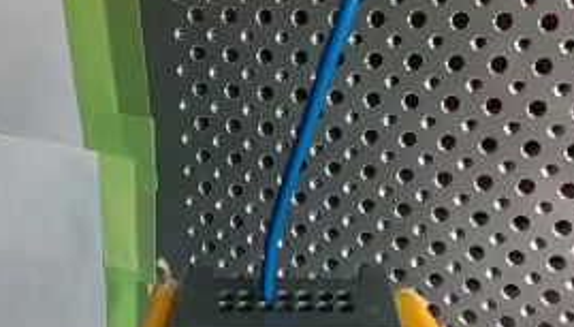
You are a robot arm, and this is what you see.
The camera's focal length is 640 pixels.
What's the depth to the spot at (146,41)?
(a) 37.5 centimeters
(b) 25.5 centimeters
(a) 37.5 centimeters
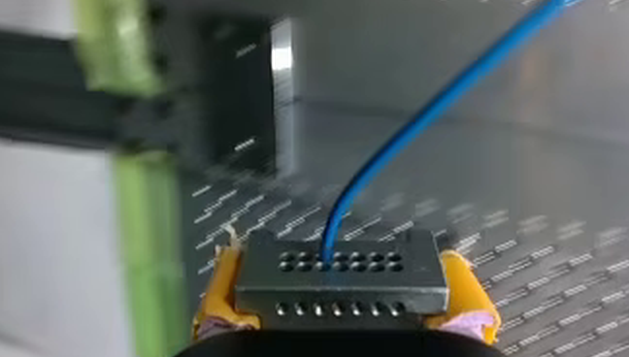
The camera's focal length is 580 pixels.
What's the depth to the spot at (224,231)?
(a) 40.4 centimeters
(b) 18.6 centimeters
(a) 40.4 centimeters
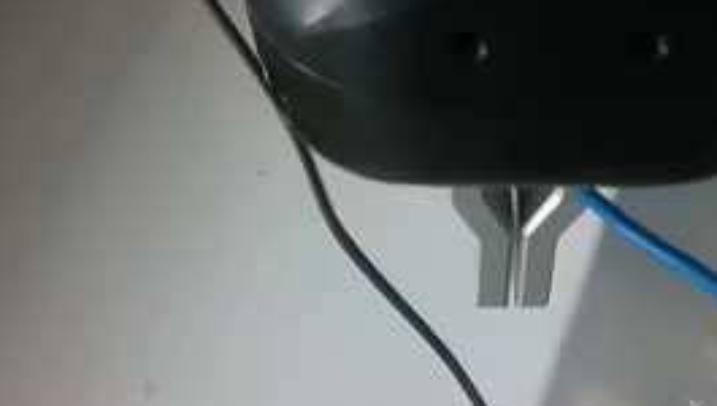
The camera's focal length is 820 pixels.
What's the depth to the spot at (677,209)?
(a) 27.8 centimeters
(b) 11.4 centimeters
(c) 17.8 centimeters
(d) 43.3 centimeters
(a) 27.8 centimeters
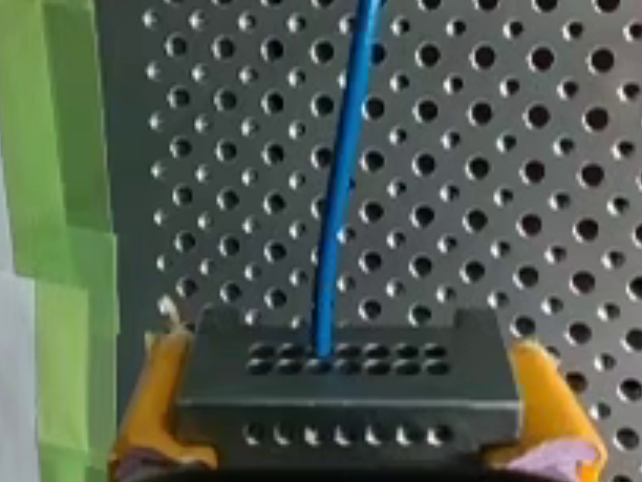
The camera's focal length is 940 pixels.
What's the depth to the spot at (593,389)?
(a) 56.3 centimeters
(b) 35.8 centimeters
(b) 35.8 centimeters
